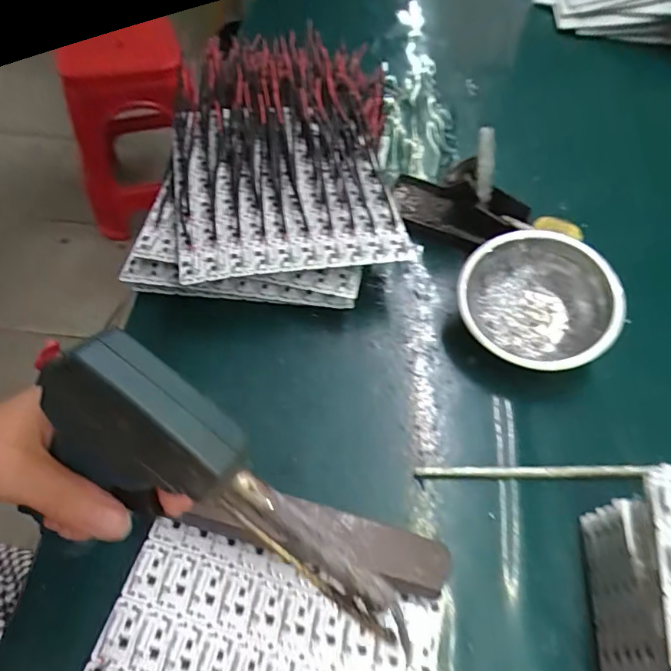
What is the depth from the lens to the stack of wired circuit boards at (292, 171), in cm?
52.2
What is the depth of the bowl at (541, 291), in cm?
43.4
